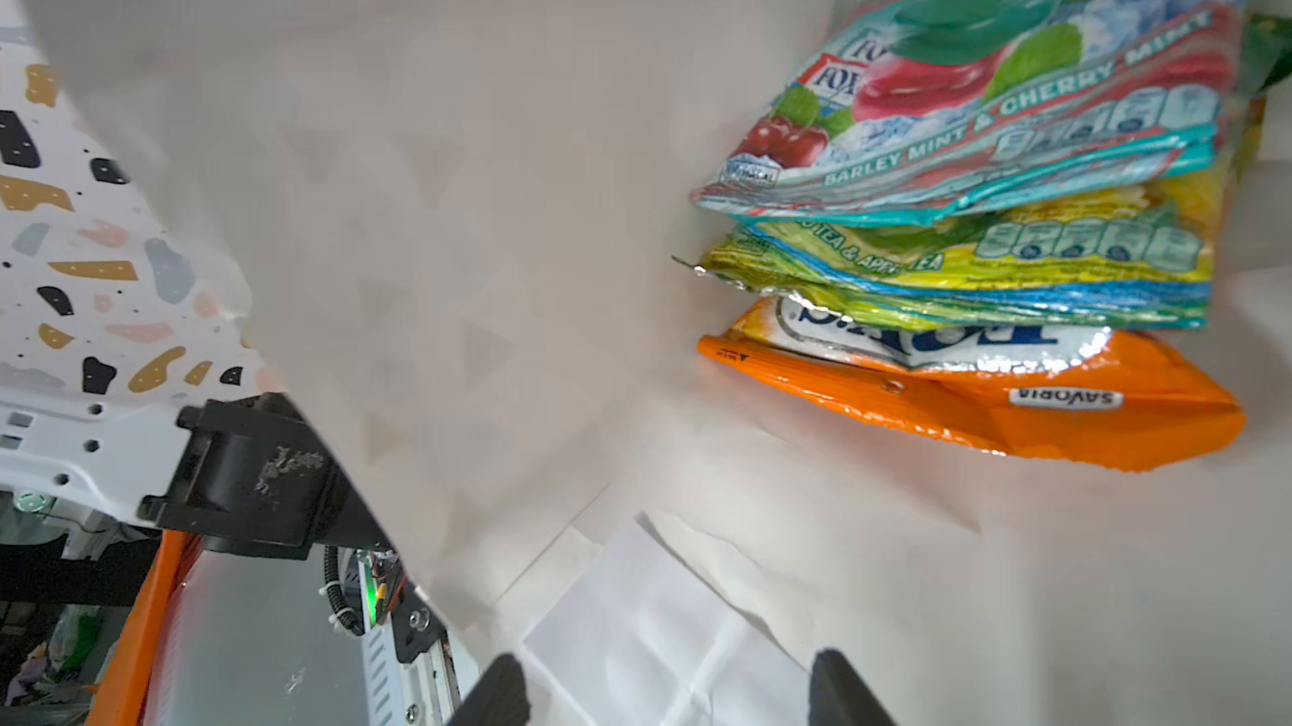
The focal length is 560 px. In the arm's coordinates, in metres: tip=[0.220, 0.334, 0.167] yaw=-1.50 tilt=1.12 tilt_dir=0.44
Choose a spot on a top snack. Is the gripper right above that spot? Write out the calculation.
Top snack: at (1006, 53)
Going straight down, the gripper lands at: (790, 688)
Offset right in the picture ≈ 0.086 m
Offset up in the picture ≈ 0.155 m
Picture right, in the arm's axes = (cos(yaw), sin(yaw)) = (cos(-1.50), sin(-1.50)) = (0.071, -0.997)
Picture up, in the arm's axes = (-sin(yaw), cos(yaw)) = (0.997, 0.071)
Move = offset right × picture right + offset up × picture up = 0.086 × (0.071, -0.997) + 0.155 × (0.997, 0.071) = (0.161, -0.075) m
New position = tip + move = (0.220, 0.334) + (0.161, -0.075) = (0.381, 0.259) m
Length of the move = √(0.161² + (-0.075)²) = 0.178 m
Lined up (within 0.02 m)? 0.178 ≥ 0.02, so no
